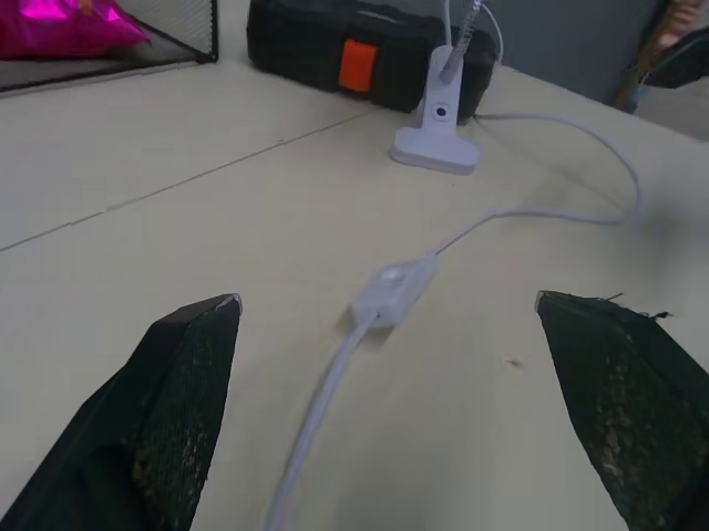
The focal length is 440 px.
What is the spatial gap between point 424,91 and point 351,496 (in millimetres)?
332

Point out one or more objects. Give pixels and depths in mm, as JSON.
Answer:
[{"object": "switch", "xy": [391, 293], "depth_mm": 199}]

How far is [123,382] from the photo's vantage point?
6.4cm

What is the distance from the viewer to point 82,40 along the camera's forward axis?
0.380 m

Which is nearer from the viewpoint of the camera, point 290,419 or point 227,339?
point 227,339

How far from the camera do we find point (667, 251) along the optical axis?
12.59 inches

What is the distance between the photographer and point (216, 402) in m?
0.085

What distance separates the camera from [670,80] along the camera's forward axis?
0.227 meters

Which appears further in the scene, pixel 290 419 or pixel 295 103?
pixel 295 103

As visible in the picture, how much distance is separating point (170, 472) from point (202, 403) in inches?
0.56

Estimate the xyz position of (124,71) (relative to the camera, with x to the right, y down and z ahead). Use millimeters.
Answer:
(-208, -178, 390)

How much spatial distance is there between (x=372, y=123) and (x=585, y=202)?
0.644 ft

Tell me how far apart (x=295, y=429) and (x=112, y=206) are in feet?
0.586

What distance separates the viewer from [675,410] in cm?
6.1

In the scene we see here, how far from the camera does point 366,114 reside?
1.361ft

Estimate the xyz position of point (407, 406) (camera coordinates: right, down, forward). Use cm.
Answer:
(2.2, 6.0, 18.7)

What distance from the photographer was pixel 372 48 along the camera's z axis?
400mm

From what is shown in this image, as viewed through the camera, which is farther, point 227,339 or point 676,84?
point 676,84
